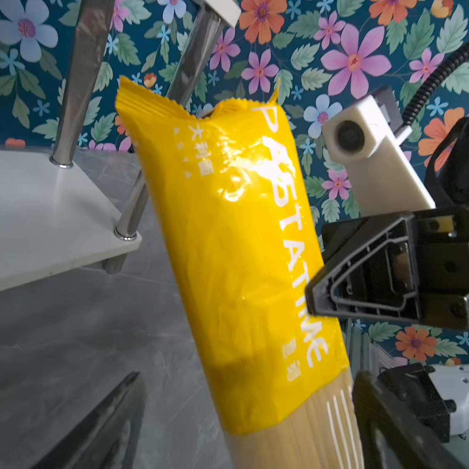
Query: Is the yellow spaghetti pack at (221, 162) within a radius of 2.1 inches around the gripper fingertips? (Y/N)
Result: N
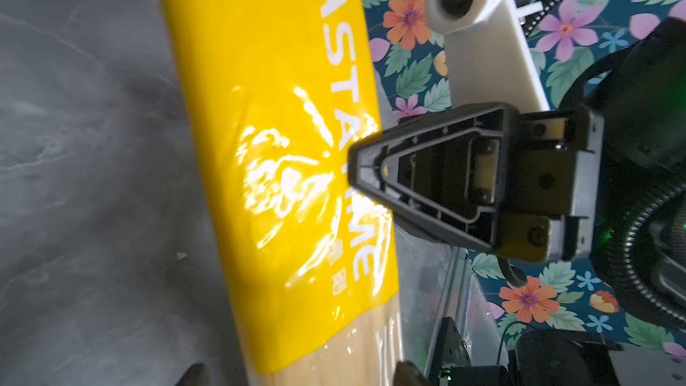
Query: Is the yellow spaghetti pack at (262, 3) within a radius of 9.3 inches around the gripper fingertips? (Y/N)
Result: Y
